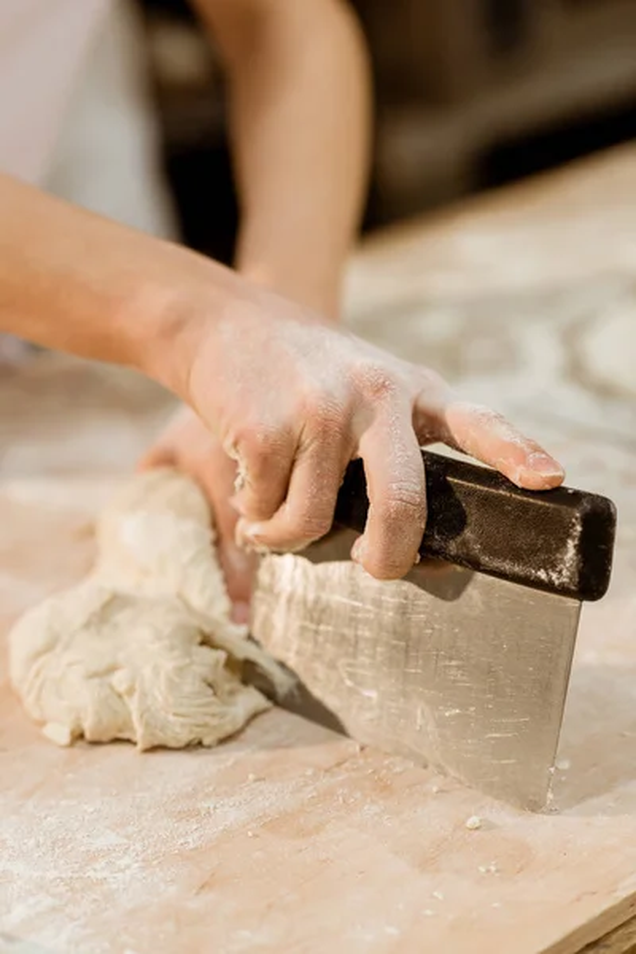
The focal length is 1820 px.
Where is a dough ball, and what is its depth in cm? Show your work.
Location: (143, 633)
Opposite edges: (112, 738), (185, 477)
Apparent span = √((185 − 112)² + (738 − 477)²) = 271 px
True span ≈ 10.3 cm
Distance = focal length × true span / apparent span = 1820 × 10.3 / 271 = 69.2 cm
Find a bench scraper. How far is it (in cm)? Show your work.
Location: (445, 627)
Opposite edges: (261, 687), (608, 573)
Apparent span = √((608 − 261)² + (687 − 573)²) = 365 px
True span ≈ 12.9 cm
Distance = focal length × true span / apparent span = 1820 × 12.9 / 365 = 64.3 cm
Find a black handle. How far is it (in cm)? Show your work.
Location: (504, 527)
Opposite edges: (342, 485), (609, 555)
Apparent span = √((609 − 342)² + (555 − 485)²) = 276 px
True span ≈ 9.3 cm
Distance = focal length × true span / apparent span = 1820 × 9.3 / 276 = 61.3 cm
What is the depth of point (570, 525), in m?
0.599
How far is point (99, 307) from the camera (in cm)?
69.4
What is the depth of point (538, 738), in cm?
63.1
